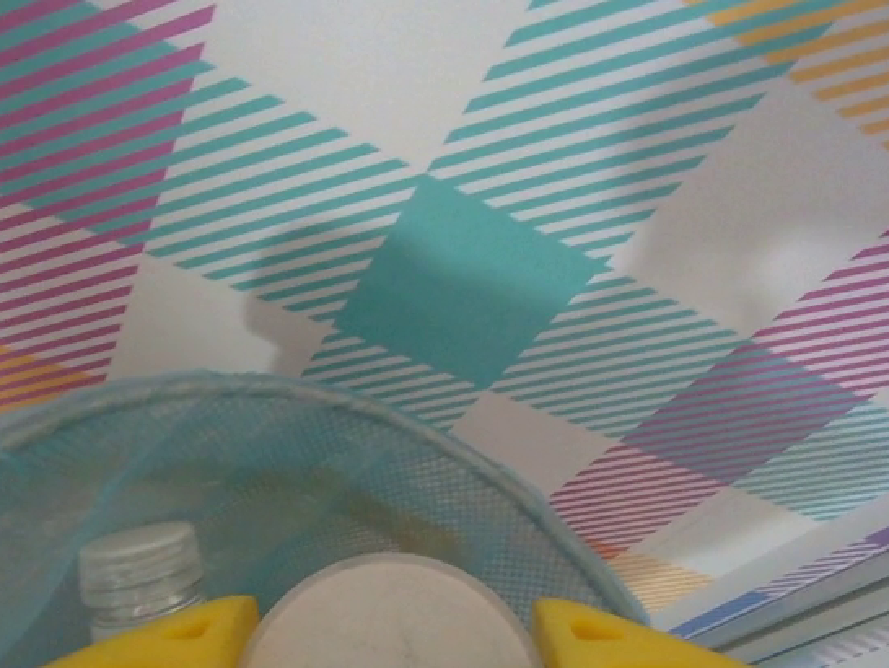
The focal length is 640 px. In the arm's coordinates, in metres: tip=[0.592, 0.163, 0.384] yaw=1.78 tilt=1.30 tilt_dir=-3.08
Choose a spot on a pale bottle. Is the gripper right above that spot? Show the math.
Pale bottle: pixel (389, 654)
Going straight down, the gripper lands at: (391, 634)
Error right in the picture ≈ -0.007 m
Error up in the picture ≈ -0.010 m
Picture right, in the arm's axes = (cos(yaw), sin(yaw)) = (cos(1.78), sin(1.78)) = (-0.208, 0.978)
Picture up, in the arm's axes = (-sin(yaw), cos(yaw)) = (-0.978, -0.208)
Move = error right * picture right + error up * picture up = -0.007 * (-0.208, 0.978) + (-0.010) * (-0.978, -0.208) = (0.011, -0.005) m
Goal = tip + move = (0.592, 0.163) + (0.011, -0.005) = (0.603, 0.158) m
Distance to move = sqrt(0.011^2 + (-0.005)^2) = 0.012 m
Lined up (within 0.02 m)? 0.012 < 0.02, so yes
